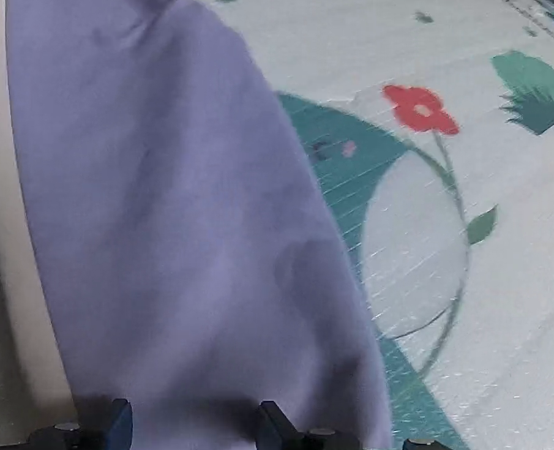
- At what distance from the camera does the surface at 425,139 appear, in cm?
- Roughly 29.1 centimetres.
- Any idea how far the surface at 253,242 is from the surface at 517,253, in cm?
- Somewhere around 17.0 centimetres.
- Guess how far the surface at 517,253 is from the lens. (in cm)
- The camera is 24.8 centimetres from the surface at 517,253.
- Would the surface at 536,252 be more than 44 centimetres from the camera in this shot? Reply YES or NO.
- NO
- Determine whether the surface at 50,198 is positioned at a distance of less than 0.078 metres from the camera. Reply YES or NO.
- NO
